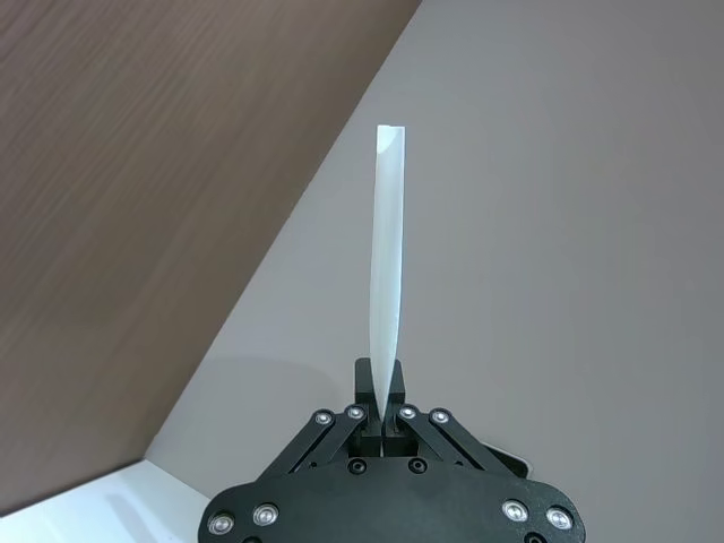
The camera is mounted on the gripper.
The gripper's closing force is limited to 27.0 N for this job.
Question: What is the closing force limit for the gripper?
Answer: The closing force is limited to 27.0 N.

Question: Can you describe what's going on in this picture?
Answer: A black gripper is holding a thin, pale strip upright between its jaws. Behind it is a plain grey surface, with a brown panel at the upper left and a bright white area in the lower left corner.

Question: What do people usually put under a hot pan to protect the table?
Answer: A trivet or heat-proof mat

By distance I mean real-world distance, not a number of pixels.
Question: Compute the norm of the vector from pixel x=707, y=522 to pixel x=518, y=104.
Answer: about 0.619 m

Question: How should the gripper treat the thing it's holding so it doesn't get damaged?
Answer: It should hold it with a light, steady grip and avoid bending it, since it looks thin and slender.

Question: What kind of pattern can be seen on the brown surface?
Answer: It has fine, straight streaks that look like wood grain.

